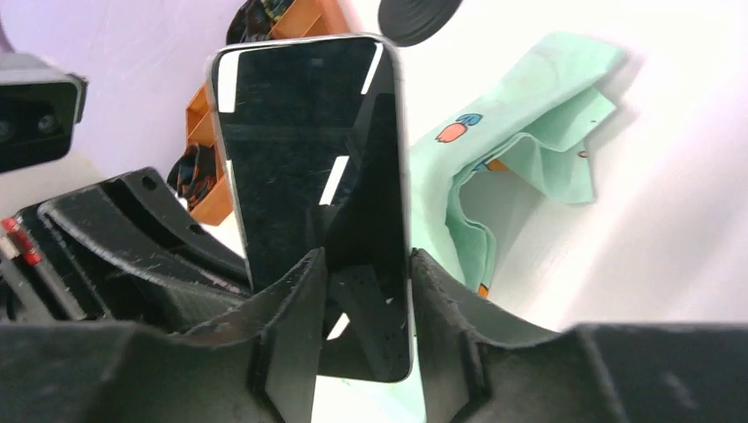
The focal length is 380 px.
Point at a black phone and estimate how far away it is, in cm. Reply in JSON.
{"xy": [307, 115], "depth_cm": 13.3}
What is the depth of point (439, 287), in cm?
10.0
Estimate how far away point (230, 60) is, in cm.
13.0
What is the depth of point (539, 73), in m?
0.282
